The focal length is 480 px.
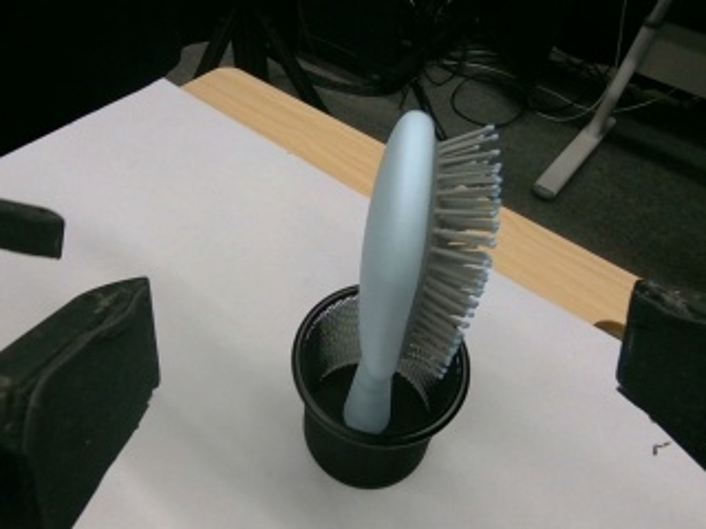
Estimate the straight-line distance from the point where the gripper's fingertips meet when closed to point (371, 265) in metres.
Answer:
0.042

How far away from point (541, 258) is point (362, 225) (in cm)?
16.9

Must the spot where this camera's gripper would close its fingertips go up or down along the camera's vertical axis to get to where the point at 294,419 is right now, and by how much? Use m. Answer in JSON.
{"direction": "down", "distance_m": 0.097}

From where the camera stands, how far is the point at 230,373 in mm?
336

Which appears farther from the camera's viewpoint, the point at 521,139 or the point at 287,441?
the point at 521,139

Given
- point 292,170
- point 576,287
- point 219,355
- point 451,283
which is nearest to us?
point 451,283

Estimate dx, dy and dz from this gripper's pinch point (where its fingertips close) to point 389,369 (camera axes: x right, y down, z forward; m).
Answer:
(0.008, 0.035, 0.077)

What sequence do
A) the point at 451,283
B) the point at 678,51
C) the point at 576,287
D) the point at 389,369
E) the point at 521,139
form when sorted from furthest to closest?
the point at 521,139
the point at 678,51
the point at 576,287
the point at 389,369
the point at 451,283

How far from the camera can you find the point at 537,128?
1.631 meters

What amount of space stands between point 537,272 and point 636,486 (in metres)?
0.188

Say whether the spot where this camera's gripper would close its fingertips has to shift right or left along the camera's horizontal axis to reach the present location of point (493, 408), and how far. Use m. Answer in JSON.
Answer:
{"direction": "right", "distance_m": 0.090}

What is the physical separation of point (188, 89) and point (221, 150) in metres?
0.158

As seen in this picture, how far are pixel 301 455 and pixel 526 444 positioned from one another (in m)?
0.148

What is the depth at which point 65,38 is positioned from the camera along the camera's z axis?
1.044 m

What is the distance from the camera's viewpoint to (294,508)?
28.5 centimetres

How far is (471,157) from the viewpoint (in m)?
0.151

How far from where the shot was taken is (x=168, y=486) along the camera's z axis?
0.288 meters

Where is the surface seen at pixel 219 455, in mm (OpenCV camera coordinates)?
(-85, 121, 301)

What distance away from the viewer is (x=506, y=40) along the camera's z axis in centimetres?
165.5

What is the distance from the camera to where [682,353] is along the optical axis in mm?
75

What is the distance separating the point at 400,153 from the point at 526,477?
0.830 ft

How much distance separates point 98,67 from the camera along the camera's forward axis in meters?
1.161

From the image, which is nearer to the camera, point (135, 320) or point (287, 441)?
point (135, 320)

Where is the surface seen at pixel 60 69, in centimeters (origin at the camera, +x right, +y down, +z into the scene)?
(-66.6, -44.5, 107.0)

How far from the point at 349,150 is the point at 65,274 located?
30.2 centimetres

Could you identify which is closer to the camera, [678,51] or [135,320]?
[135,320]

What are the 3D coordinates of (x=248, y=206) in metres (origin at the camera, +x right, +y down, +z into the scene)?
(-0.096, -0.053, 0.437)
